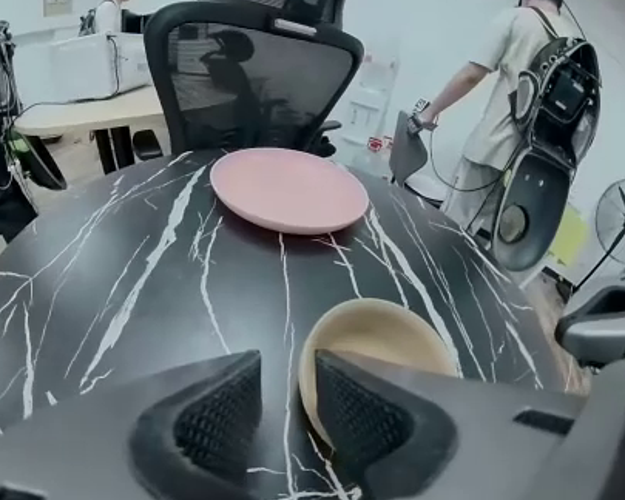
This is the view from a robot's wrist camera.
Q: From this vantage point, how far off is point <238, 40>?
A: Around 12.8 in.
Q: For my depth test, please say which of point <91, 124> and point <406, 247> is the farther object.
A: Point <91, 124>.
Q: Would point <292, 388> be farther from the viewpoint than point <378, 133>?
A: No.
Q: Point <263, 351> or point <278, 196>, which one's closer?
A: Point <263, 351>.
Q: Please compute the straight-line distance between point <292, 388> and point <278, 196>.
A: Around 10.6 in.
